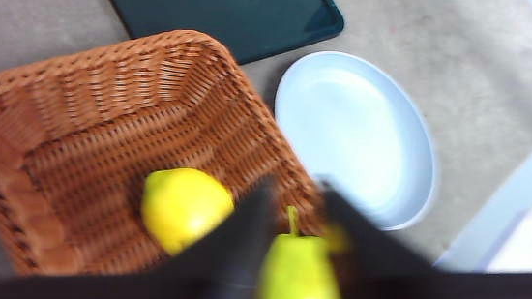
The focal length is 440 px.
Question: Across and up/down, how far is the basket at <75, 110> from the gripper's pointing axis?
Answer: 6.3 in to the left, 1.9 in down

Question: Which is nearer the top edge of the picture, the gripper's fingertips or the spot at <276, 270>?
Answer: the gripper's fingertips

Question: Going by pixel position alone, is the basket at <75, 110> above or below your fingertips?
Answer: above

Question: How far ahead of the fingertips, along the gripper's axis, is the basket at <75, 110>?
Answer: about 7.3 in

